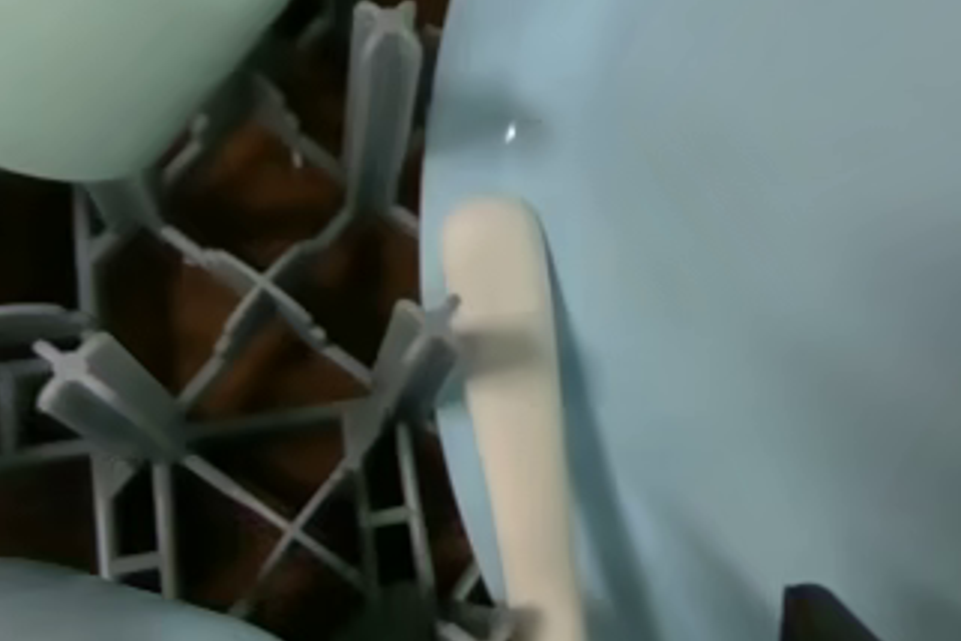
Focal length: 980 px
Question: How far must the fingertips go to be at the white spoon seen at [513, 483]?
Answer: about 79 millimetres

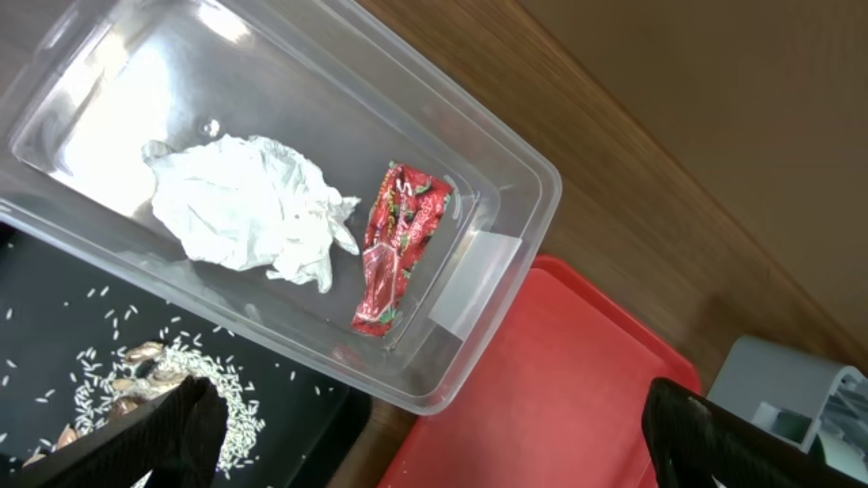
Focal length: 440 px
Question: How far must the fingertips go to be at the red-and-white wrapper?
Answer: about 254 millimetres

